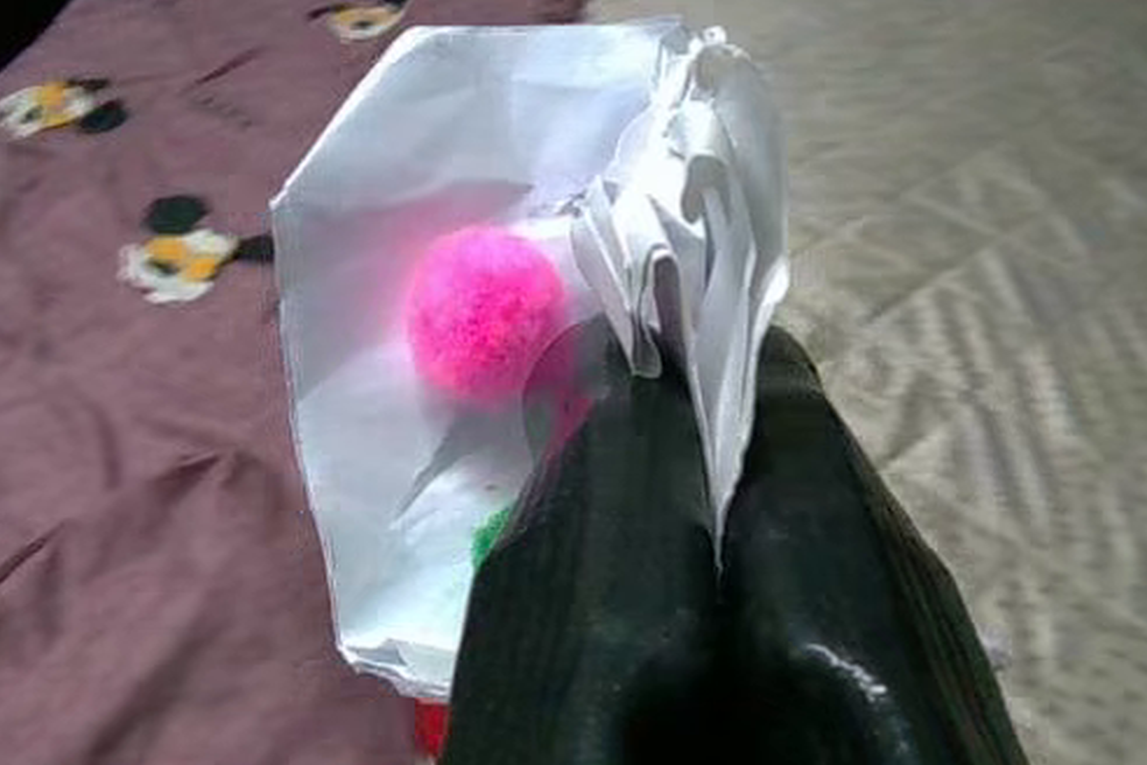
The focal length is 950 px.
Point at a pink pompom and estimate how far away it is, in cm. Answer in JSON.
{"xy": [486, 313], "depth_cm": 10.7}
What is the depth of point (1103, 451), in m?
0.600
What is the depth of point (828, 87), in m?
0.997
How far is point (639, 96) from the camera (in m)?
0.112
